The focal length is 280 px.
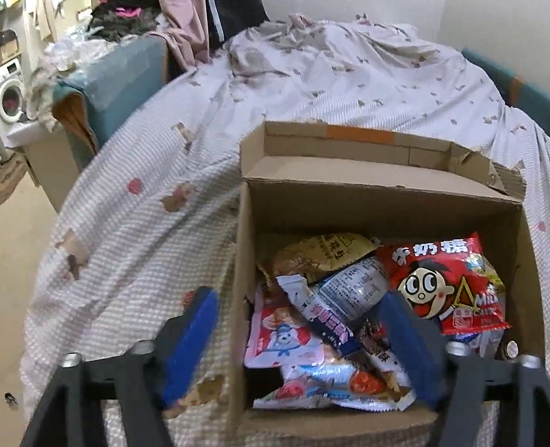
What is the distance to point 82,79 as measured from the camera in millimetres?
278

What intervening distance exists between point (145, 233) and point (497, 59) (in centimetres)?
161.3

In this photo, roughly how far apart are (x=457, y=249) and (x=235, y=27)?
1243 mm

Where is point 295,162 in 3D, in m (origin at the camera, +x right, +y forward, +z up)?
(0.022, 0.302, 0.067)

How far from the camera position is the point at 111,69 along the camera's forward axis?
1.106 feet

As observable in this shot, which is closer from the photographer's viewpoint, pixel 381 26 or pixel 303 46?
pixel 303 46

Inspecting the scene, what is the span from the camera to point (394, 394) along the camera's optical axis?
0.558ft

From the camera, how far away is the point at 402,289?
18.1cm

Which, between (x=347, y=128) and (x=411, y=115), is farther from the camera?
(x=411, y=115)

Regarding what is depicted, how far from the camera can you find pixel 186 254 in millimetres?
317

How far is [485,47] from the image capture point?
901 millimetres

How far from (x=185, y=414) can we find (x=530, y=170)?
751 millimetres

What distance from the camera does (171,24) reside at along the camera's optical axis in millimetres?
644

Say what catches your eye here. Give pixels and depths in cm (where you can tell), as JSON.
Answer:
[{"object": "bed", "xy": [343, 82], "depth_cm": 74.2}, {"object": "red milk-candy bag", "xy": [445, 283], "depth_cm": 16.6}, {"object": "cardboard box", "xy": [249, 247]}]

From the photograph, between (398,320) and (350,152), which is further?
(350,152)

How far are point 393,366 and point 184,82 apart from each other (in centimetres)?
66.4

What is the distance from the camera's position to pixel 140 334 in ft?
0.80

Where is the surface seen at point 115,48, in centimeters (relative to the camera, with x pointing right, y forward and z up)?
(-41.5, 50.4, 43.5)
